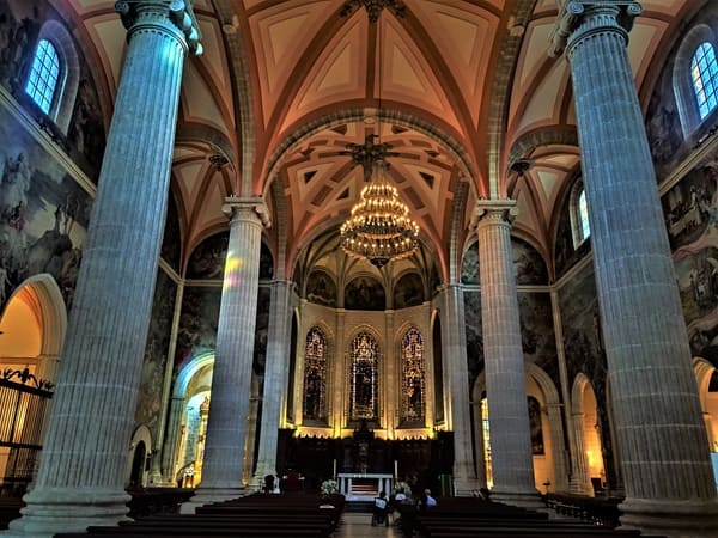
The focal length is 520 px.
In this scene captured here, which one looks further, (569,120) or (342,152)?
(342,152)

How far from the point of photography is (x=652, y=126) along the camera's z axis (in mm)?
13555

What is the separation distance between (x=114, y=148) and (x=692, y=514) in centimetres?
767

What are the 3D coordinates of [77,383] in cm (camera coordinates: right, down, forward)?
(-308, 125, 571)

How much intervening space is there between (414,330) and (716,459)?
2049 centimetres

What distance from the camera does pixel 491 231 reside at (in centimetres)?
1318

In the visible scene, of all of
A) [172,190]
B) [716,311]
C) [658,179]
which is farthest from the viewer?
[172,190]

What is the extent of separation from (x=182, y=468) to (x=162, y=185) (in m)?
18.1

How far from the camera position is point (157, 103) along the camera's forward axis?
277 inches

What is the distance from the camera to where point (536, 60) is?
13219 millimetres

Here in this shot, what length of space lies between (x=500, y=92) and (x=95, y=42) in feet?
33.1

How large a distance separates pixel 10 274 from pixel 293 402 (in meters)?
15.2

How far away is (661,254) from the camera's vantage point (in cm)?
609

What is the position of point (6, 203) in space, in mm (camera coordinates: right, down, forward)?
(-6911, -1279, 10258)

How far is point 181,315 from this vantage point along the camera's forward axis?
20859 millimetres

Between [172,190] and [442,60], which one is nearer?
[442,60]

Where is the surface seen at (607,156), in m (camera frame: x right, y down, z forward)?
(3.15, -1.43, 6.64)

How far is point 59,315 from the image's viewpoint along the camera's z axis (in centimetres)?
1259

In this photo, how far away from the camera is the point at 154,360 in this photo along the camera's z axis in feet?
61.8

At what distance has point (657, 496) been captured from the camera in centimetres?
527

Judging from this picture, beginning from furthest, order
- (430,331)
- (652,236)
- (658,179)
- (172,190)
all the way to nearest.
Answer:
(430,331), (172,190), (658,179), (652,236)

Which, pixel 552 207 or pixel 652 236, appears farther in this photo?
pixel 552 207

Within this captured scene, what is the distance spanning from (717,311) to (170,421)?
57.4 ft
